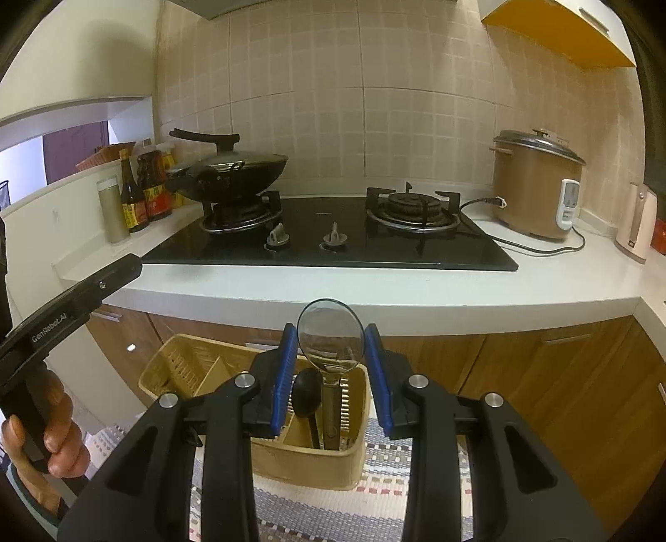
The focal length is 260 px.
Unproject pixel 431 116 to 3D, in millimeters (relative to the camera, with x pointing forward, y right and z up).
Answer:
(651, 310, 480)

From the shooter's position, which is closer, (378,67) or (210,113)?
(378,67)

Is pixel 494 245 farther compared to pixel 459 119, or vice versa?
pixel 459 119

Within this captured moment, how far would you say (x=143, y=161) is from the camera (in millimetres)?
626

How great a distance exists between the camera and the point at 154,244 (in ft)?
1.689

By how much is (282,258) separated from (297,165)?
1.672 ft

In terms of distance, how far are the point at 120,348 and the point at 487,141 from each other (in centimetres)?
126.1

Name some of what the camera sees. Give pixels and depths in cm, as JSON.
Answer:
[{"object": "utensil basket", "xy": [316, 463], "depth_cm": 13.3}, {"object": "upright steel ladle", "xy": [329, 338], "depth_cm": 12.9}]

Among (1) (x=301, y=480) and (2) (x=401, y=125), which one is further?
(2) (x=401, y=125)

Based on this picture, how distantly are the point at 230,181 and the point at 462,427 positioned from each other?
20.05 inches

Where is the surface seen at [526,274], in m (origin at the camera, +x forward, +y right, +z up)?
(0.331, 0.320, -0.005)

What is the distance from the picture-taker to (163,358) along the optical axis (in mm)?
187

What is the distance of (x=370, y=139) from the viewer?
719 millimetres

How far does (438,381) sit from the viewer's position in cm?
38.3

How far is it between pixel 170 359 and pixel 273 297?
5.96 inches

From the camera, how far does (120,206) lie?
0.531m

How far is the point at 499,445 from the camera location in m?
0.046

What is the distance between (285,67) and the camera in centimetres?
61.9
